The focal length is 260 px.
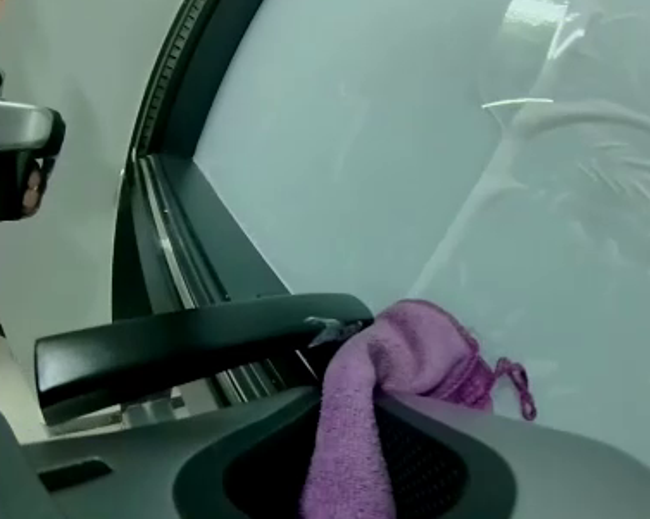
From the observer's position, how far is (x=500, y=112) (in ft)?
0.346

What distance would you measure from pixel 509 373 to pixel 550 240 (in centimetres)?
7.0

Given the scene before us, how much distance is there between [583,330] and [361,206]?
0.141m

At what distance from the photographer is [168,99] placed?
0.312 meters

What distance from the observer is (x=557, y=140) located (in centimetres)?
8.7

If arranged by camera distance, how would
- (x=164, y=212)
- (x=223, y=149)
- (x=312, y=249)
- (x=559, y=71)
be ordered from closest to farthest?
(x=559, y=71)
(x=312, y=249)
(x=164, y=212)
(x=223, y=149)

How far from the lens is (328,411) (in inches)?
3.56

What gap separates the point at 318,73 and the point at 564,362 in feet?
0.872

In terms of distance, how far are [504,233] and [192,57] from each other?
16.62 inches

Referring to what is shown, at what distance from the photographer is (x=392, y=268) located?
0.149 metres

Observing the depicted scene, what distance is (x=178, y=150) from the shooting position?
362 millimetres

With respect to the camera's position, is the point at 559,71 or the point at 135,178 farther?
the point at 135,178

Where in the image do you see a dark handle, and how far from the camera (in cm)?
(180, 342), 6.8 cm

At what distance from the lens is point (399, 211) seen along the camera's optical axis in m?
0.146

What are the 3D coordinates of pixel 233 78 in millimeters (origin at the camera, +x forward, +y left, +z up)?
(314, 132, 247)

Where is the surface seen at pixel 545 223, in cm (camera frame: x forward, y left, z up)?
(9.3, -10.0, 1.7)

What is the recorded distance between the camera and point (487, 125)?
0.111 metres

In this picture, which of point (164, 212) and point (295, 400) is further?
point (164, 212)
